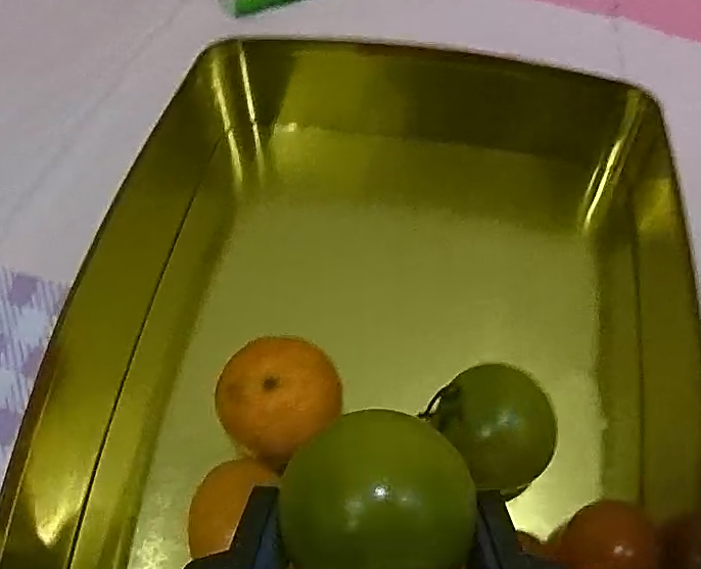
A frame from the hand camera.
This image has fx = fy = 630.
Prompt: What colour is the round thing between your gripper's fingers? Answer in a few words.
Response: Shiny green.

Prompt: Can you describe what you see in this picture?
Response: A gripper is holding a round green fruit, possibly a tomato, over a shiny metallic tray containing orange citrus fruits, another green fruit and some reddish ones, on a pale cloth.

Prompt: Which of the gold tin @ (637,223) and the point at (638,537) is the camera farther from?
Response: gold tin @ (637,223)

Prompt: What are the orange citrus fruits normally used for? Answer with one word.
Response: Eating

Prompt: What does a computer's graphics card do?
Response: It produces the images that are shown on the computer's screen.

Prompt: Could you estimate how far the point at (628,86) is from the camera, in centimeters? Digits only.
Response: 20.7

